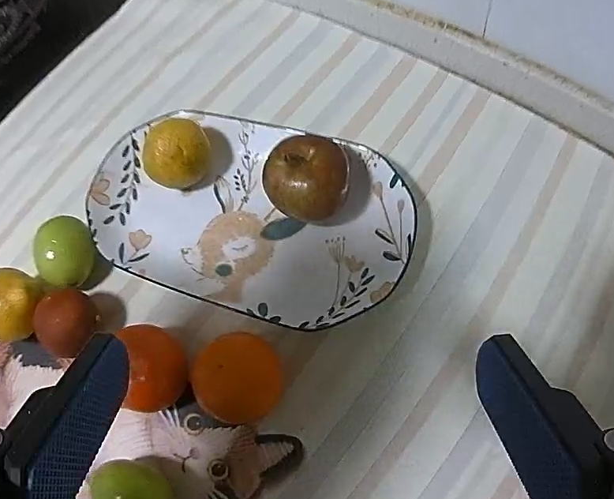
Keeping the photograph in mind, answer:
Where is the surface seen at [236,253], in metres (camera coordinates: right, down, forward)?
(-0.055, 0.003, 0.377)

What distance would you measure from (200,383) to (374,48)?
0.353m

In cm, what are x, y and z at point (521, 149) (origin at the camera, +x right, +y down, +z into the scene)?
(18.8, -8.4, 39.2)

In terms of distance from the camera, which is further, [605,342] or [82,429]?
[605,342]

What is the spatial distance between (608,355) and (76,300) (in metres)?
0.403

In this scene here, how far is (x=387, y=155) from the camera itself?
0.406 m

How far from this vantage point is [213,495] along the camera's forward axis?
0.311 metres

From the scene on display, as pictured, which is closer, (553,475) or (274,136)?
(553,475)

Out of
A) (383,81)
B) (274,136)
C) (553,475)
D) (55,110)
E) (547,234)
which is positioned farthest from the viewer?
(55,110)

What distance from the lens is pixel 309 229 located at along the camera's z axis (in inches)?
14.90

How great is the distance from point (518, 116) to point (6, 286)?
18.22 inches

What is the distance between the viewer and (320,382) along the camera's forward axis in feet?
1.108

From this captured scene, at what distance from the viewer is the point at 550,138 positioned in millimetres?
393

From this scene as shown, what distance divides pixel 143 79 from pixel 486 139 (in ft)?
1.160

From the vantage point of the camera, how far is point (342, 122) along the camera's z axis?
0.424 m

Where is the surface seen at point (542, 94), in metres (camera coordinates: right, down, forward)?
(0.211, -0.134, 0.384)

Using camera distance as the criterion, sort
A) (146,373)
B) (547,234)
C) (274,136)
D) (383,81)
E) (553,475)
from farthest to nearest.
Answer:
(383,81) → (274,136) → (547,234) → (146,373) → (553,475)

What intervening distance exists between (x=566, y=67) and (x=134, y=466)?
18.00 inches

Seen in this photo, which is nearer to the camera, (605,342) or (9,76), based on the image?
(605,342)

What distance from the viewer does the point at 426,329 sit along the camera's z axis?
0.344 meters

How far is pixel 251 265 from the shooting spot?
0.371 metres

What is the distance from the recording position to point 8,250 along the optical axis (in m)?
0.413

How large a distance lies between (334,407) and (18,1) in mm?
672
